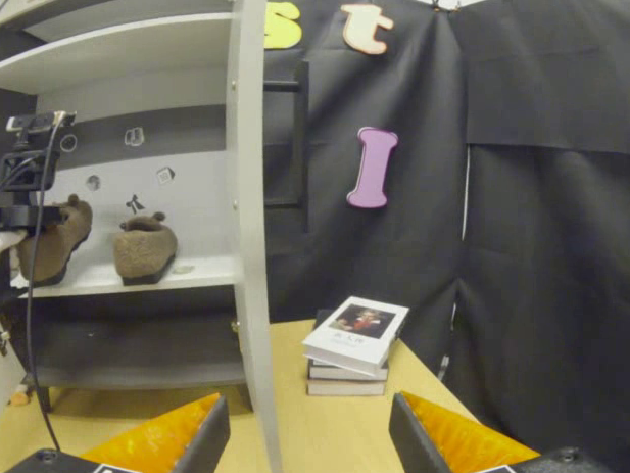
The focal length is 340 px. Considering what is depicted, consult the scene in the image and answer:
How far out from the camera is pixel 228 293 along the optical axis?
735mm

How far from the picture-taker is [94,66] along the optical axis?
0.44 m

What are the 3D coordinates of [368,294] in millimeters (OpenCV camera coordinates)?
(186, 227, 1096)

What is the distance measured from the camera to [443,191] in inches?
41.48

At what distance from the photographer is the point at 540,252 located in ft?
2.54

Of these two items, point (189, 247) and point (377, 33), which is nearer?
point (189, 247)

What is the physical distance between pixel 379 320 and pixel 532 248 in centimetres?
53.3

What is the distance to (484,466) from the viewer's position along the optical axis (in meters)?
0.06

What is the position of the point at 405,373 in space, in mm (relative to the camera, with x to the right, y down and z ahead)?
(209, 343, 645)

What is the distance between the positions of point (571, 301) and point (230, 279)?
863mm

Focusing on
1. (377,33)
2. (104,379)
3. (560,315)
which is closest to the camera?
(104,379)

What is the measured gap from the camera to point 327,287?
106.0 centimetres

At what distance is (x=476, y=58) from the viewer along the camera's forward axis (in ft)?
2.88

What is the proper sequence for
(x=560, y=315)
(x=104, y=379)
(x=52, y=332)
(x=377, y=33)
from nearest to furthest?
(x=104, y=379)
(x=52, y=332)
(x=560, y=315)
(x=377, y=33)

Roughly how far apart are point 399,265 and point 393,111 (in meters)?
0.59

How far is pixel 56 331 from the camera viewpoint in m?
0.53

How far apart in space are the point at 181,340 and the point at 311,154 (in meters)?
0.70

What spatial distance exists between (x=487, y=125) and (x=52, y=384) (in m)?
1.37

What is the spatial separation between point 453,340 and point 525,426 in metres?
0.51

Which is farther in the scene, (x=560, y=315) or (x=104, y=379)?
(x=560, y=315)

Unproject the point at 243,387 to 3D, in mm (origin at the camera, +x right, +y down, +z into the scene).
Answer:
(-148, 351, 588)

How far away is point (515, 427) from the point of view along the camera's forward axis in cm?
76.6
